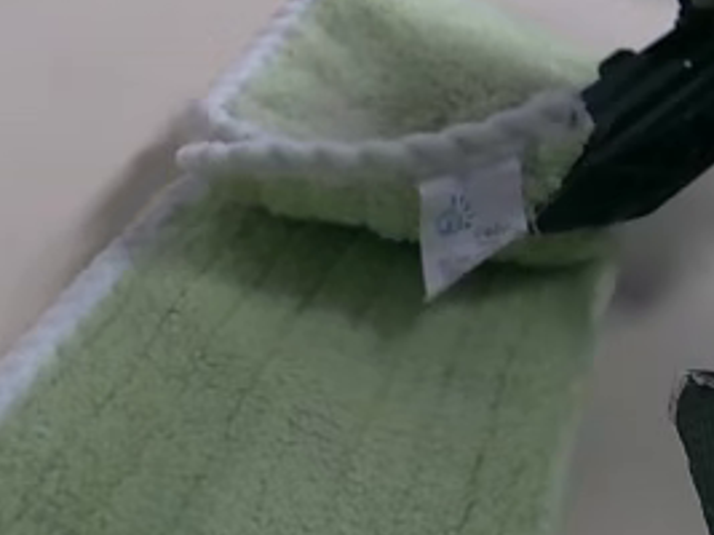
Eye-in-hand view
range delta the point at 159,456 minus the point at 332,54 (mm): -121
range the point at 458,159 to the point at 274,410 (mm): 74
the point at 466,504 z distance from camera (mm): 208
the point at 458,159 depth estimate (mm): 249
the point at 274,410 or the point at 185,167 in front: point at 274,410
